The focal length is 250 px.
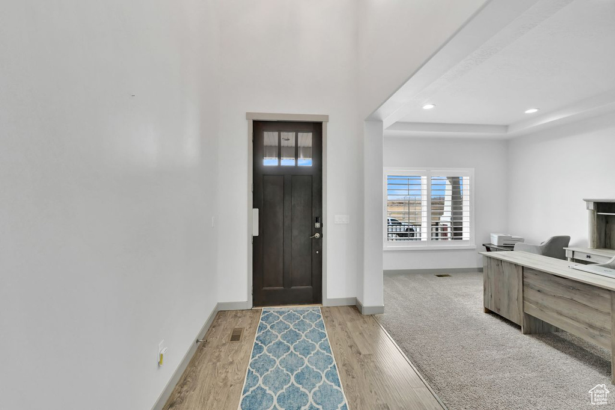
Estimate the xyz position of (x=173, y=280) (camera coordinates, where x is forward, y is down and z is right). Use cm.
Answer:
(178, 54, -96)

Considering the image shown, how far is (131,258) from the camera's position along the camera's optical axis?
130 cm

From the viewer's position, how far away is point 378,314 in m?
3.03

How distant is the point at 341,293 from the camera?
10.7 feet

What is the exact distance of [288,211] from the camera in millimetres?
3240

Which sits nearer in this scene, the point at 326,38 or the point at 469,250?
the point at 326,38

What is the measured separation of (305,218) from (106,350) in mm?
2370

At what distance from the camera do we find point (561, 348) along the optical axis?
2334 mm

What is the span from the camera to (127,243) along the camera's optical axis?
4.16 feet

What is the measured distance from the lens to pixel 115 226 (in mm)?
1178

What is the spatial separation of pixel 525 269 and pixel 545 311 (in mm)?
417

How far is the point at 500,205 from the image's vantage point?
16.8 feet

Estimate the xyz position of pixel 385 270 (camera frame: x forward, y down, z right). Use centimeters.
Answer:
(489, 129, 153)

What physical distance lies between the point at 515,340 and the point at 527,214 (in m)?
3.31

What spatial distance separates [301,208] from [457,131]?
11.2ft

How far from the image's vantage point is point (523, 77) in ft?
9.48

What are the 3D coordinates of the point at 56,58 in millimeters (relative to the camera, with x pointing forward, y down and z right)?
(878, -518, -884)

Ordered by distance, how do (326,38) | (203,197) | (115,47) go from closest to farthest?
1. (115,47)
2. (203,197)
3. (326,38)

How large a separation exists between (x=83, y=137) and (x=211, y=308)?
92.3 inches

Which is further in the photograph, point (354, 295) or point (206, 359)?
point (354, 295)

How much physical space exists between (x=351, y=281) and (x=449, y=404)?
1679 millimetres

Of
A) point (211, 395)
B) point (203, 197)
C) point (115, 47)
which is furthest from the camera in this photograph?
point (203, 197)

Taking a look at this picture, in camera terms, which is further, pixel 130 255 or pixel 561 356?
pixel 561 356
